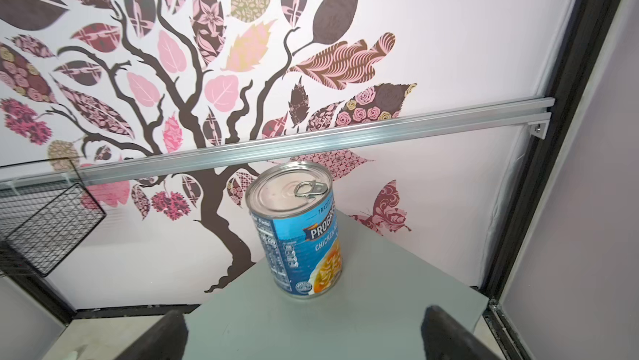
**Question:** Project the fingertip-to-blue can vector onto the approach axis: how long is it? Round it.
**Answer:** 0.11 metres in the pointing direction.

